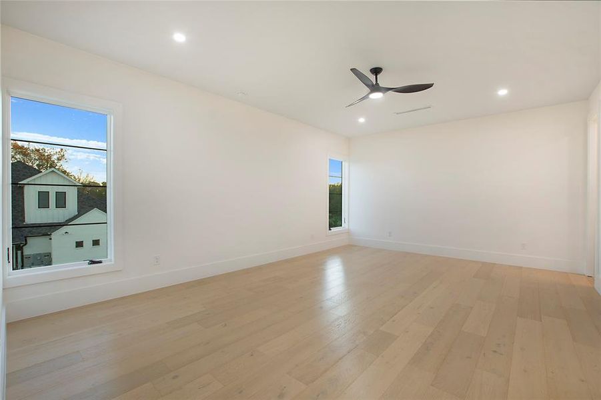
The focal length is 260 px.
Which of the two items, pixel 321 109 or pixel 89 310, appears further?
pixel 321 109

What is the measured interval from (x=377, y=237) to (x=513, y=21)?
5.10m

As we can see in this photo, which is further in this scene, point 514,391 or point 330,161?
point 330,161

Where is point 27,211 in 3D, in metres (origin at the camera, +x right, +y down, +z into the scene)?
(-2.96, 0.13, 2.87)

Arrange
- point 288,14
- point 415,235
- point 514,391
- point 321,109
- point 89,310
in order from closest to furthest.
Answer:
point 514,391
point 288,14
point 89,310
point 321,109
point 415,235

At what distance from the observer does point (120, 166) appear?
3379 millimetres

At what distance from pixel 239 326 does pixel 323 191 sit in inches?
173

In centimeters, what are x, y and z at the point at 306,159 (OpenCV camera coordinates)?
(14, -95, 612)

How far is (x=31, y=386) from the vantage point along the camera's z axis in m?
1.80

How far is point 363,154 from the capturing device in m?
7.14

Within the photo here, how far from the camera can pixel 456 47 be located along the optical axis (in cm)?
293

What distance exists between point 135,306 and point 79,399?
4.91ft

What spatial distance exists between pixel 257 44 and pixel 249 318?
2974mm

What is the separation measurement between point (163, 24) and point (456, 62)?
3316 millimetres

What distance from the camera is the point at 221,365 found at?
2004mm

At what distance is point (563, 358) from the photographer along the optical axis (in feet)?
6.94

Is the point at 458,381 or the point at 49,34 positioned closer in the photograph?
the point at 458,381

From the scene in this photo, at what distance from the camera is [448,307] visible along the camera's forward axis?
310cm

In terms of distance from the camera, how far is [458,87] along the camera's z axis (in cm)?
395

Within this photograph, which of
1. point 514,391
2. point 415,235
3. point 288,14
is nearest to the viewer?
point 514,391

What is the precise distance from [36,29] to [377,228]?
675 cm

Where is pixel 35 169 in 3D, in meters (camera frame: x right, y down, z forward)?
(-2.92, -0.34, 2.92)

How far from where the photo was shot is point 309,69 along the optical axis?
11.4 ft
